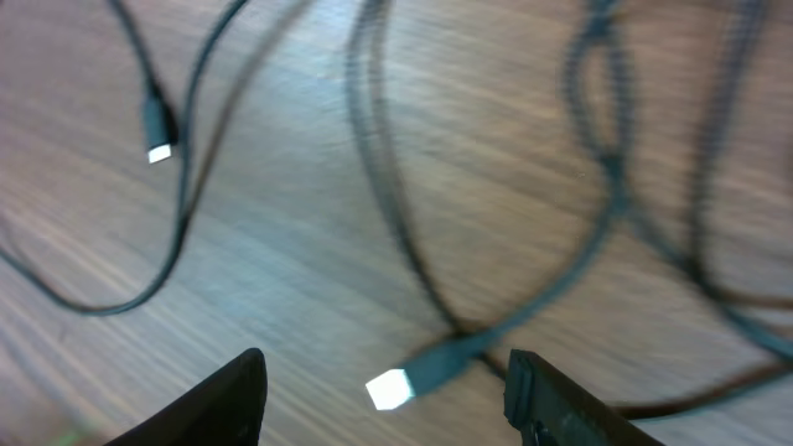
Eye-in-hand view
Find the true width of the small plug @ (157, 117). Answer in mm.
14mm
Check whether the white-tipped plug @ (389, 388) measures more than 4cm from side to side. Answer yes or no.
No
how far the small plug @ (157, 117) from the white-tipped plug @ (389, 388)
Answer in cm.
16.4cm
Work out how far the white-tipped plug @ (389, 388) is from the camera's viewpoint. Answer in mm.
170mm
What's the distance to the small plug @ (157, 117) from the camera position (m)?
0.189m
